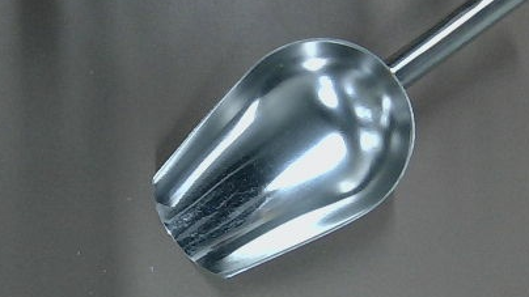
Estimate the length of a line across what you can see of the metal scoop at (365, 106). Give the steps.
Physical size ~ 8.0 cm
Endpoints: (332, 39), (401, 177)
Apparent size = sqrt((401 - 332)**2 + (177 - 39)**2) = 154 px
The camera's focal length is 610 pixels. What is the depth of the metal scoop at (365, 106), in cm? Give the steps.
Distance from the camera = focal length * physical size / apparent size = 610 * 8.0 / 154 = 31.7 cm
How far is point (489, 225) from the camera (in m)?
0.349
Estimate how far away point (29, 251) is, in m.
0.354
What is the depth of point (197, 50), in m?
0.352
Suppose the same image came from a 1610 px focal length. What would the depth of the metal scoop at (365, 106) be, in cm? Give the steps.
Distance from the camera = focal length * physical size / apparent size = 1610 * 8.0 / 154 = 83.6 cm
